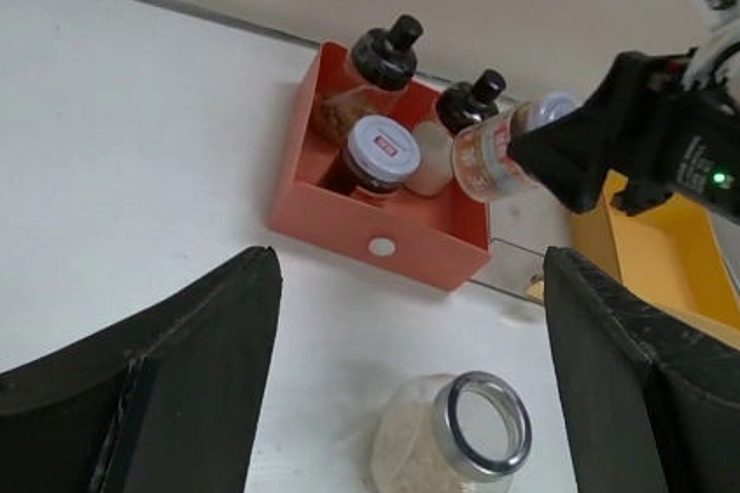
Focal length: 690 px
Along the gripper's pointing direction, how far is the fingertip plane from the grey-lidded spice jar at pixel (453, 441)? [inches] Approx. 2.3 inches
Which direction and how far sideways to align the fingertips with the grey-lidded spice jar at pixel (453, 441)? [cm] 1.6 centimetres right
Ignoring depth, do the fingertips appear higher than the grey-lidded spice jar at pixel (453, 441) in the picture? Yes
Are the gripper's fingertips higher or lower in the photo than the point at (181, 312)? Higher
